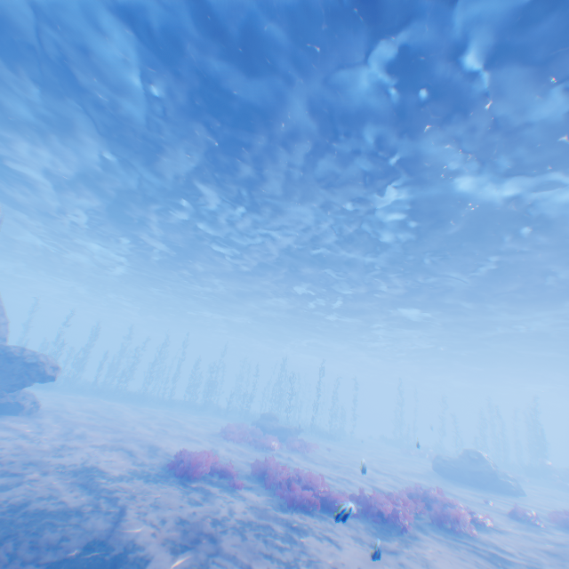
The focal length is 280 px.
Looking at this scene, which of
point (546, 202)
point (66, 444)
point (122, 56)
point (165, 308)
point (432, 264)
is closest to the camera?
point (122, 56)

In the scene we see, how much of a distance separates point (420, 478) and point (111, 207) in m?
26.5

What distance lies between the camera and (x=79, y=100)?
38.3ft

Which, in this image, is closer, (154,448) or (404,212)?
(154,448)

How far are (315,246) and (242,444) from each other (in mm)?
13329

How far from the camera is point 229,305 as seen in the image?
120 ft

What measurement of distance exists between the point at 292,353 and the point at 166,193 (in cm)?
5334

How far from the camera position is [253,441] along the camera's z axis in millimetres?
17719

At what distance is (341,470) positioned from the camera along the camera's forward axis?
15461mm

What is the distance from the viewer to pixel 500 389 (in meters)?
59.6

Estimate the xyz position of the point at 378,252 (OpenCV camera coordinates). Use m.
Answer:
(6.03, -2.09, 18.30)

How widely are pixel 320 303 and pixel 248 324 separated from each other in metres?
18.9

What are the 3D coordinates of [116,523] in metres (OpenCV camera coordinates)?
(-3.63, 5.17, 6.16)

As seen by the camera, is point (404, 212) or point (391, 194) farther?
point (404, 212)

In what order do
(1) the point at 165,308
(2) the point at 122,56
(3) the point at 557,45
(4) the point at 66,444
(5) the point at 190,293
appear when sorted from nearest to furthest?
1. (3) the point at 557,45
2. (2) the point at 122,56
3. (4) the point at 66,444
4. (5) the point at 190,293
5. (1) the point at 165,308

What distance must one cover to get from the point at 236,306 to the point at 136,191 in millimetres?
21311

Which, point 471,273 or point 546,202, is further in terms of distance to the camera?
point 471,273

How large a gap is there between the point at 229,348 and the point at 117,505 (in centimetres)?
7255

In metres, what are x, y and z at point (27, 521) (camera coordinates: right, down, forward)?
(-5.13, 4.73, 5.68)

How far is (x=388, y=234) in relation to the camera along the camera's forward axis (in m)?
16.3

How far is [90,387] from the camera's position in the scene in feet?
110

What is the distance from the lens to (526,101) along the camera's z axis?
28.8 feet

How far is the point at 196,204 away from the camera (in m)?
17.1
